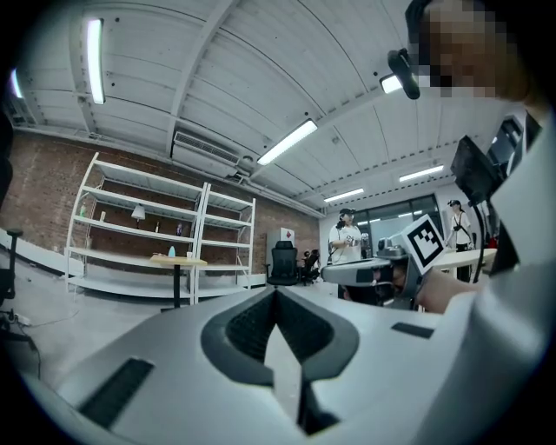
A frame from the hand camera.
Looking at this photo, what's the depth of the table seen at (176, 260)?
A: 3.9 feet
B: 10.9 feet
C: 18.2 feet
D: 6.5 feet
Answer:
A
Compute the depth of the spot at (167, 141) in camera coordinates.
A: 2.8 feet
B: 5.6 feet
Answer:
B
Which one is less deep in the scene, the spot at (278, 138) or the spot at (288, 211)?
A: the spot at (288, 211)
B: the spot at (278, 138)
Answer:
B
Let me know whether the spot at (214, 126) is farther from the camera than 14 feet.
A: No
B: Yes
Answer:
A
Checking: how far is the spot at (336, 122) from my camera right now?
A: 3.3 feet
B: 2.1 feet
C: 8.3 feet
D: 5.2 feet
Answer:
D
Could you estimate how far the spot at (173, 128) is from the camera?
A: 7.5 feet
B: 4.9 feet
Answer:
B
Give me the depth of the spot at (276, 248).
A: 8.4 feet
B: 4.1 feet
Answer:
A
